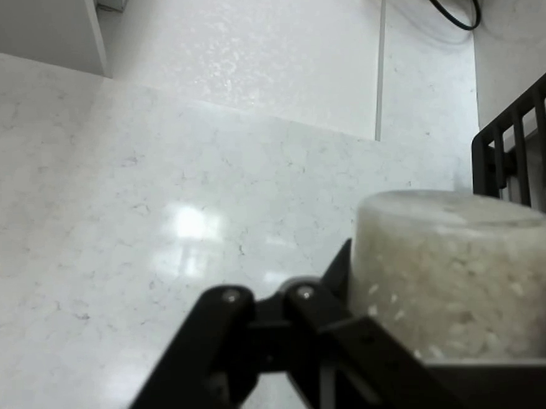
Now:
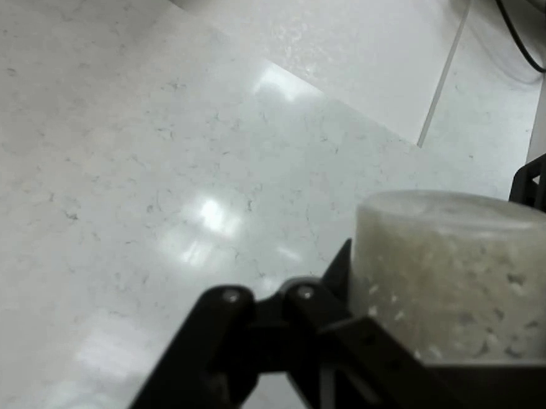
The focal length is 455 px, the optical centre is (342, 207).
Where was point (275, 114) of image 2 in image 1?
[236, 154]
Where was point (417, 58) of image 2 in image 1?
[351, 51]
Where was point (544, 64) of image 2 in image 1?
[470, 20]
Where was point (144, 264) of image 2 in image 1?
[164, 337]
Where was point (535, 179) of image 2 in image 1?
[491, 144]
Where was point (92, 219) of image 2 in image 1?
[103, 312]
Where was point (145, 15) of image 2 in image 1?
[82, 97]
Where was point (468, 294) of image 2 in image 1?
moved
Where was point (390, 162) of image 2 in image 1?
[355, 164]
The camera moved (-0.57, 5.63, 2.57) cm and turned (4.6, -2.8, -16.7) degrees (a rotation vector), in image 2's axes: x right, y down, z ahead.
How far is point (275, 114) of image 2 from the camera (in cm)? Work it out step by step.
In image 1: (236, 154)
Lens distortion: small
With the camera's turn undone = (236, 154) rotated by (-4.6, 2.8, 16.7) degrees = (274, 166)
Parallax in y = 166 − 114 = 52 px
Pixels from centre = 166 − 207 = -41 px
Depth = (focal length × move down − pixels from centre × move ahead) / parallax = (455 × 5.63 − (-41) × 2.57) / 52 = (2561.65 − (-105.37)) / 52 = 2667.02 / 52 = 51.3 cm
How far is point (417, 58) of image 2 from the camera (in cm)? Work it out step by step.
In image 1: (351, 51)
Lens distortion: small
With the camera's turn undone = (351, 51) rotated by (-4.6, 2.8, 16.7) degrees = (411, 102)
Parallax in y = 102 − 58 = 44 px
Pixels from centre = 102 − 207 = -105 px
Depth = (focal length × move down − pixels from centre × move ahead) / parallax = (455 × 5.63 − (-105) × 2.57) / 44 = (2561.65 − (-269.85)) / 44 = 2831.5 / 44 = 64.4 cm
